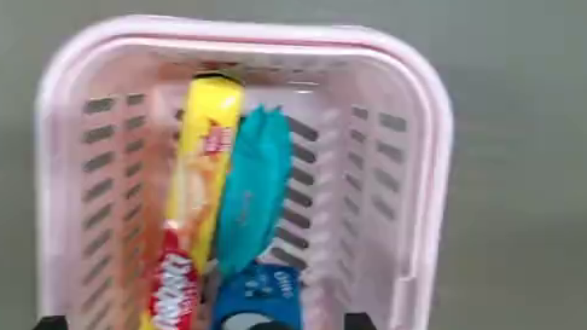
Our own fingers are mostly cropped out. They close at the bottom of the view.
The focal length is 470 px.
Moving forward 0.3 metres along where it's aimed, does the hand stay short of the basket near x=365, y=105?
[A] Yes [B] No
[B] No
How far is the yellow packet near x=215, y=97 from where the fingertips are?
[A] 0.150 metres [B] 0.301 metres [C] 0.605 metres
[A] 0.150 metres
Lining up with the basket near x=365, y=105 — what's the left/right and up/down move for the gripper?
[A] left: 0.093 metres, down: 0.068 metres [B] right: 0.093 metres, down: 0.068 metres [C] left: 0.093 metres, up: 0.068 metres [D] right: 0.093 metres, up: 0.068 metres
[D] right: 0.093 metres, up: 0.068 metres
